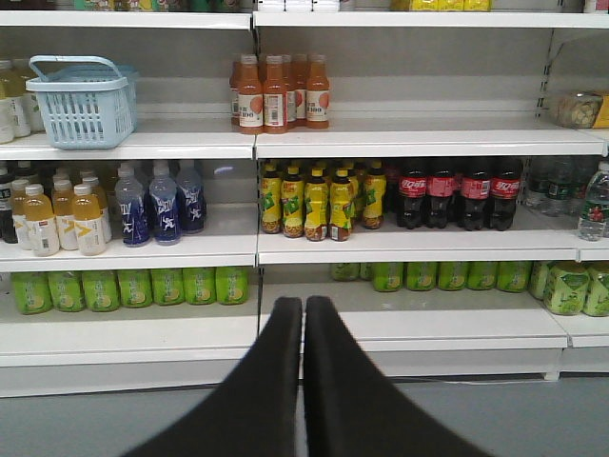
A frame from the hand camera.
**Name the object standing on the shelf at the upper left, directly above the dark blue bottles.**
A light blue basket

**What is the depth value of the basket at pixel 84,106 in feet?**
3.5

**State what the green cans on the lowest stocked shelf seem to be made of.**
They seem to be made of metal.

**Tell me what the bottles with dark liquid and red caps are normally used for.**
They are normally used for holding a drink, such as cola.

